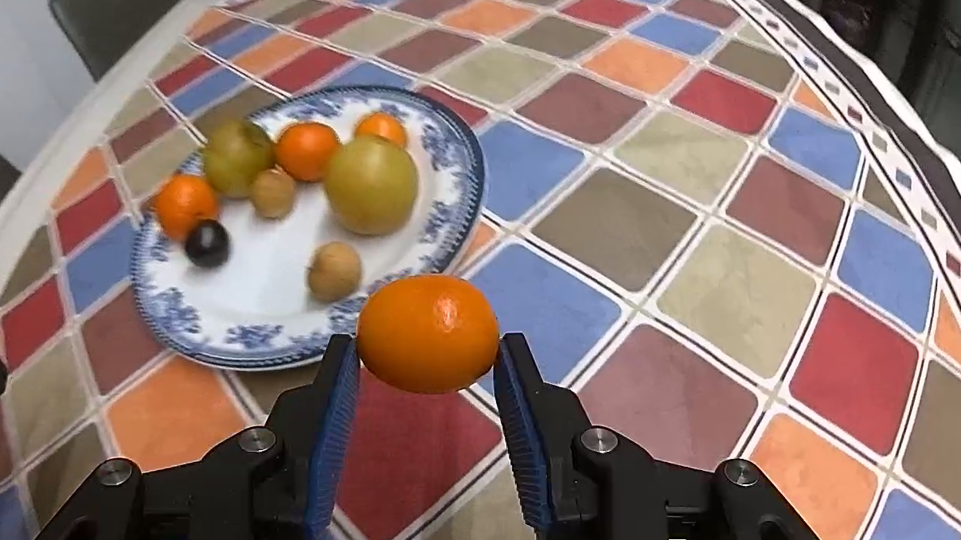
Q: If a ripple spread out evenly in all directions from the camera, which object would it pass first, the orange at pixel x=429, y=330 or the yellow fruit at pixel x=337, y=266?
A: the orange
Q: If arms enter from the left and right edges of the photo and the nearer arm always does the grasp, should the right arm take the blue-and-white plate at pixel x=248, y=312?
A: no
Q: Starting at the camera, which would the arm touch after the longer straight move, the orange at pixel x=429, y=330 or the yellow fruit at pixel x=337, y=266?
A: the yellow fruit
